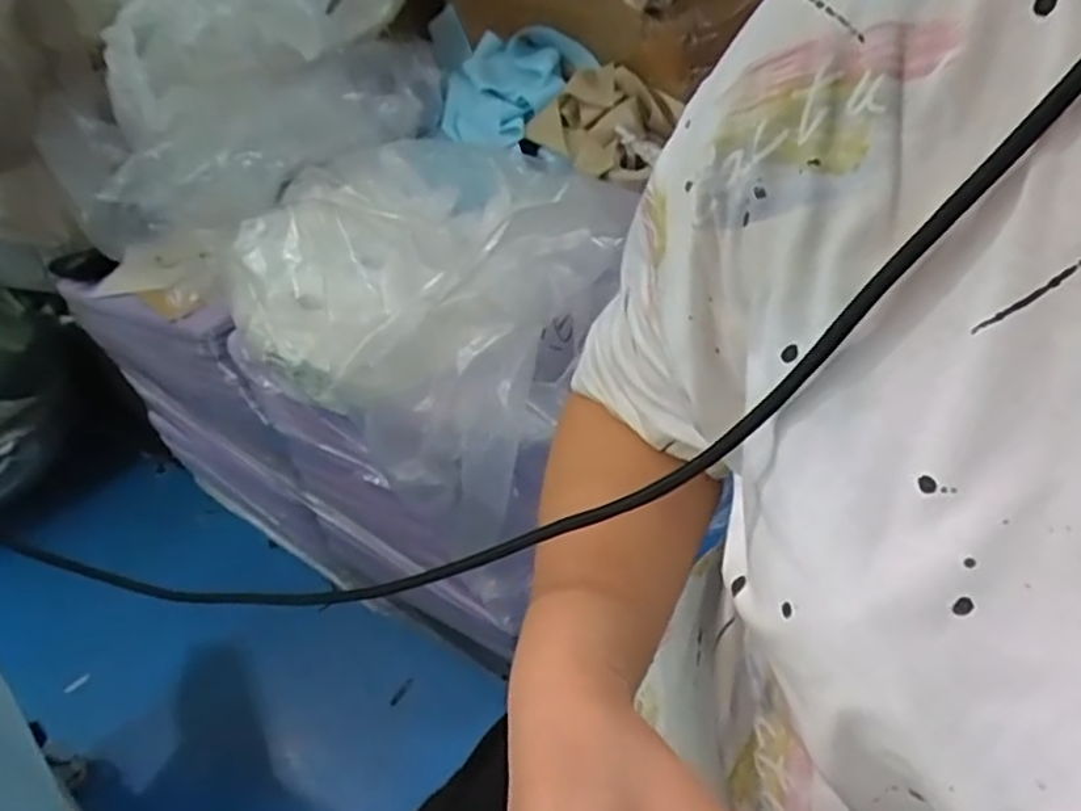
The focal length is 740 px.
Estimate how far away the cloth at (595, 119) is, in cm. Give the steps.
Endpoints: (536, 113), (647, 179)
Physical span ≈ 16.0 cm
Span in the image = √((647 - 536)² + (179 - 113)²) = 129 px
Distance from the camera = focal length × physical span / span in the image = 740 × 16.0 / 129 = 91.8 cm
